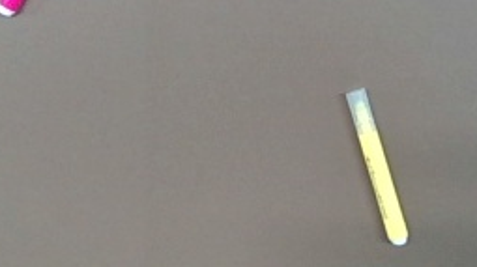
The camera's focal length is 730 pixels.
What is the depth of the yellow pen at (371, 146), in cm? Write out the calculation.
True span ≈ 13.4 cm
Edges: (354, 90), (401, 245)
Span in pixels = √((401 − 354)² + (245 − 90)²) = 162 px
Distance = focal length × true span / span in pixels = 730 × 13.4 / 162 = 60.4 cm
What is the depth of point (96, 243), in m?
0.613
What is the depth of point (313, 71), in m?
0.580
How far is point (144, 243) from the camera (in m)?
0.610
